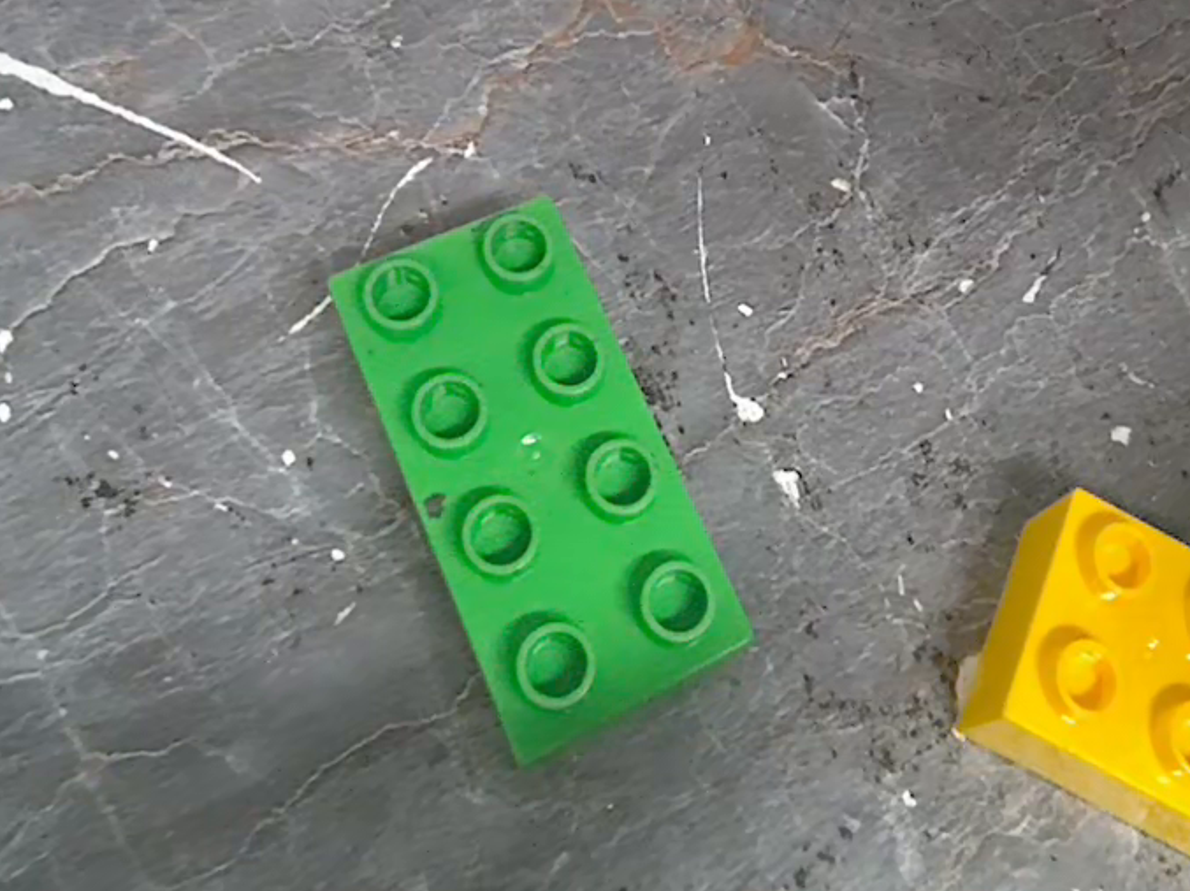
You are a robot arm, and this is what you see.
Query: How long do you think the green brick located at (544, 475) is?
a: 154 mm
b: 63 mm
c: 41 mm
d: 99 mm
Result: b: 63 mm
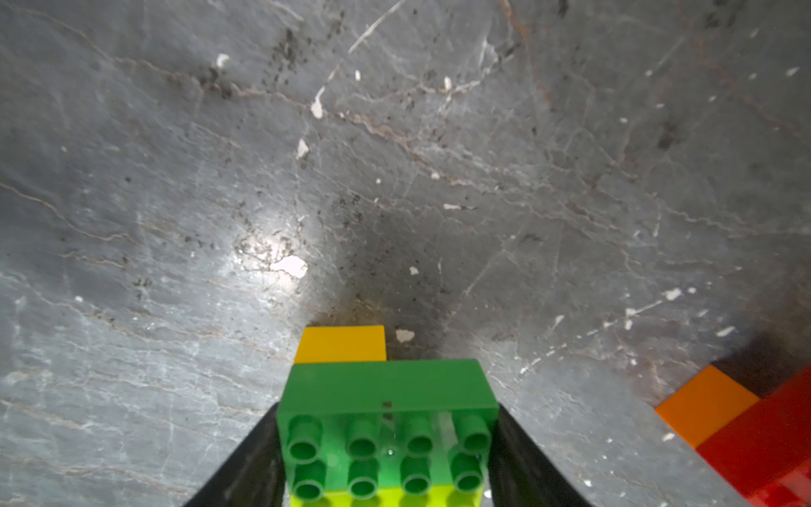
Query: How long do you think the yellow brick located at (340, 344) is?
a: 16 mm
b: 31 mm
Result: b: 31 mm
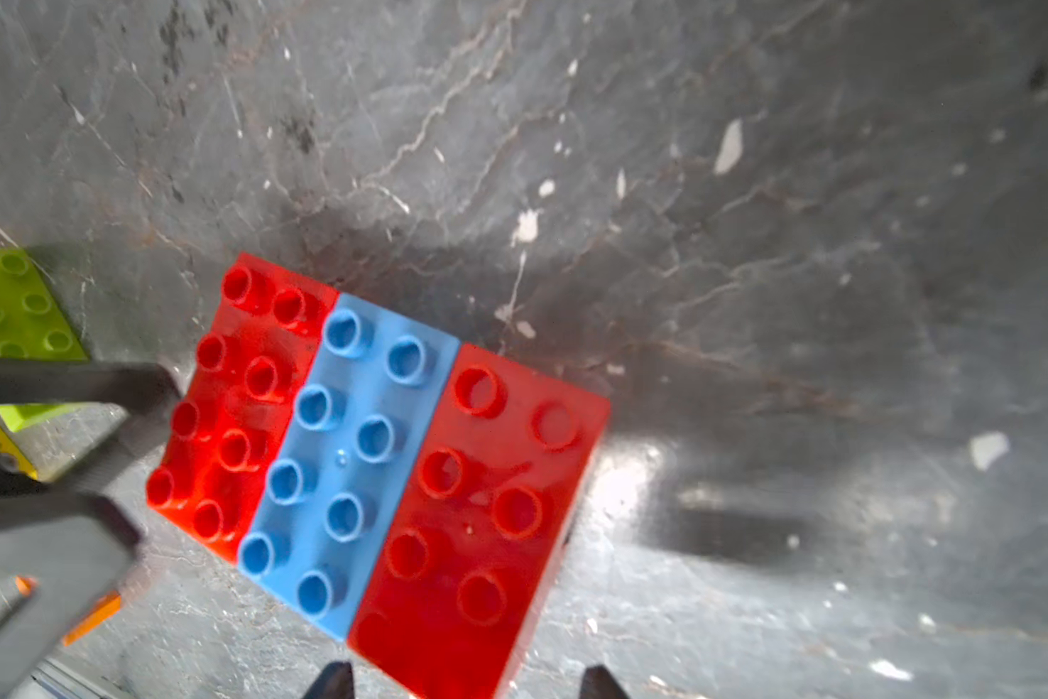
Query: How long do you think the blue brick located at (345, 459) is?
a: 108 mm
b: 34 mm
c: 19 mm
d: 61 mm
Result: d: 61 mm
